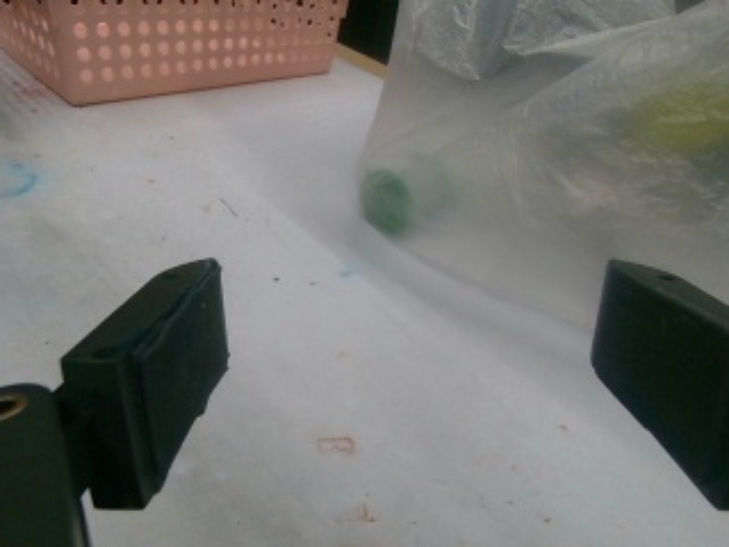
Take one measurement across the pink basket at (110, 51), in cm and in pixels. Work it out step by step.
Physical span ≈ 28.3 cm
Opposite edges: (7, 52), (333, 52)
Apparent span = 333 − 7 = 326 px
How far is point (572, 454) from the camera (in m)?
0.203
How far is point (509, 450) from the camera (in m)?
0.199
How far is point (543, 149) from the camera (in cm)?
23.9
